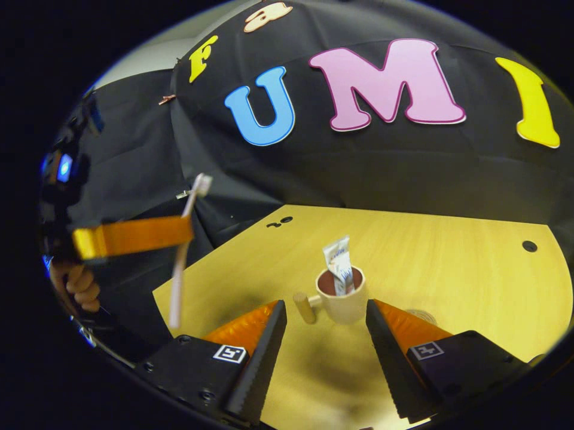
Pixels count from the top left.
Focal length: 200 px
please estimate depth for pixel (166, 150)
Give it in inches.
It's about 31.8 inches away.
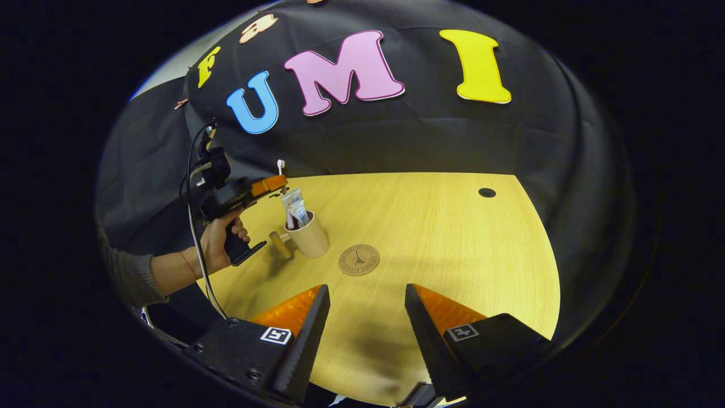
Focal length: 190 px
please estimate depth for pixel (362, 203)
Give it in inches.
It's about 22.2 inches away.
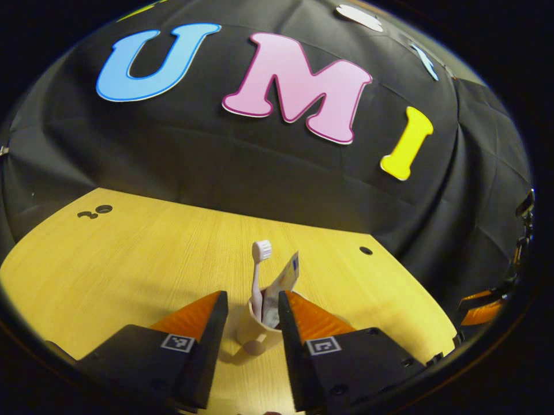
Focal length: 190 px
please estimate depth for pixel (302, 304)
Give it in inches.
It's about 4.6 inches away.
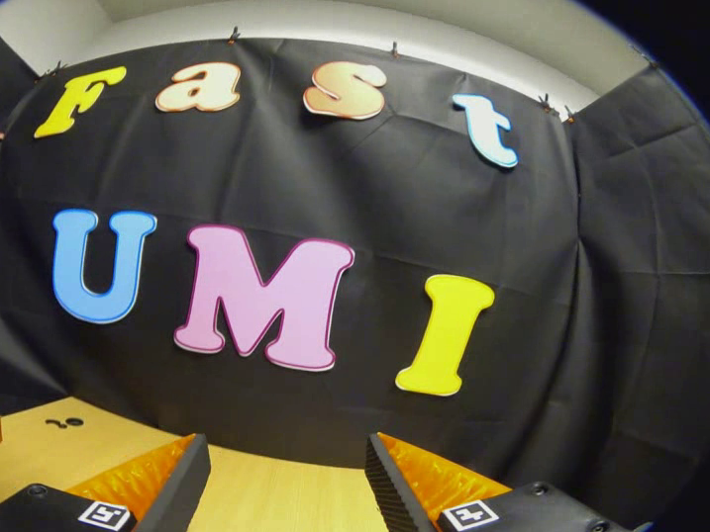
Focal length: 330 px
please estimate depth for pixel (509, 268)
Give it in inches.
It's about 22.3 inches away.
